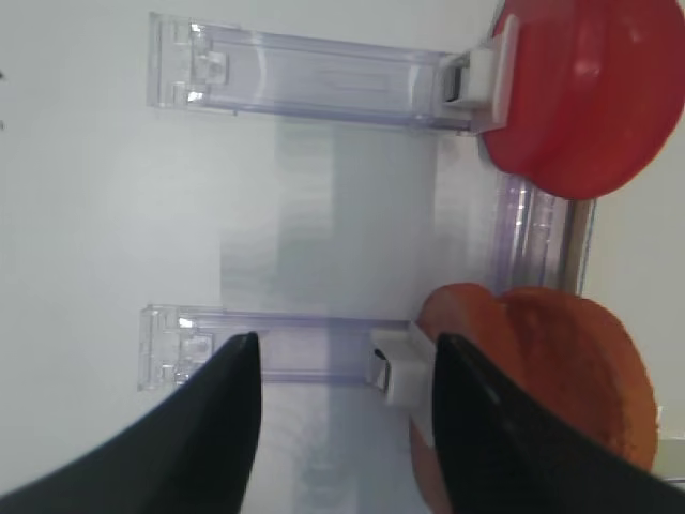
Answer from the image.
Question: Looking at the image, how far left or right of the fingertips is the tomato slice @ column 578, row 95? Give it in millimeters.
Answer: right: 82 mm

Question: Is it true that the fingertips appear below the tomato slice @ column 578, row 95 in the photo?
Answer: yep

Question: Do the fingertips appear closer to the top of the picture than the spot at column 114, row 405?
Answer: yep

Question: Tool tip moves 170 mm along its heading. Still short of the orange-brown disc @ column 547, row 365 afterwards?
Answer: nope

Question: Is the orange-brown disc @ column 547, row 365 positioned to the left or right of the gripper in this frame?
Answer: right

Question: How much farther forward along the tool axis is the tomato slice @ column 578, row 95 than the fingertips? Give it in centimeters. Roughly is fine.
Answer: roughly 9 cm

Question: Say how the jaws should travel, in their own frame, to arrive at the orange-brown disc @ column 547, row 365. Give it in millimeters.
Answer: right: 80 mm, down: 55 mm, forward: 72 mm

